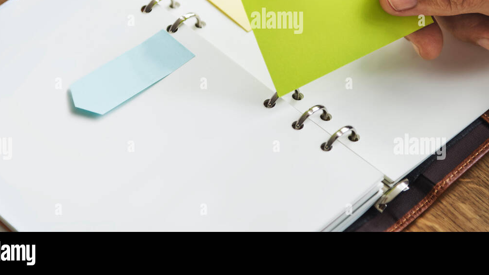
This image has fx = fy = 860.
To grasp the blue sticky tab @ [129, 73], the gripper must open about 2.0cm.
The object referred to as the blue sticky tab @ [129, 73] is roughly 6.0cm long.
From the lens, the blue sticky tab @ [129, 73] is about 41.7cm away.
